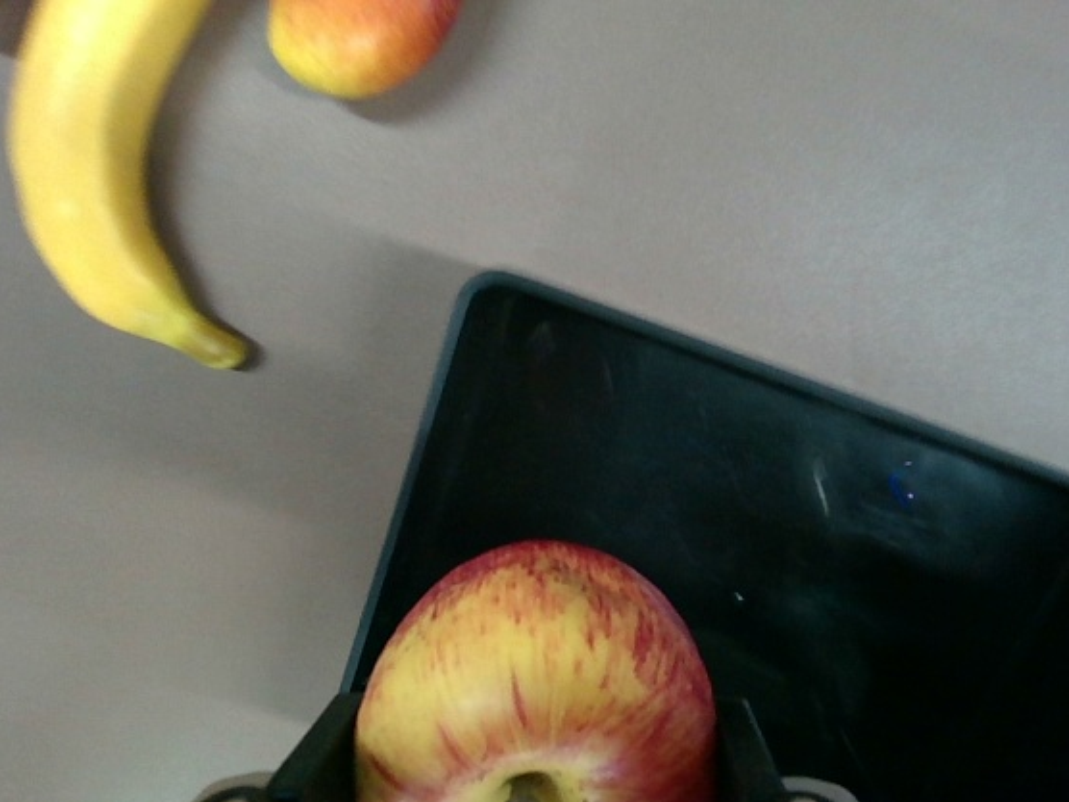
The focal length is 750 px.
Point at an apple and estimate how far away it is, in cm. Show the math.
Location: (539, 741)
Endpoints: (356, 731), (714, 731)
Size in pixels = 714 - 356 = 358 px
Physical size ≈ 6.6 cm
Depth = focal length × physical size / size in pixels = 750 × 6.6 / 358 = 13.8 cm
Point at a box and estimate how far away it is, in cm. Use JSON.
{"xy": [795, 556], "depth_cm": 36.6}
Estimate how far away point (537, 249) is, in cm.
31.9
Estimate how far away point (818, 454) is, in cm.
34.9
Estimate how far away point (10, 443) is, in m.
0.345
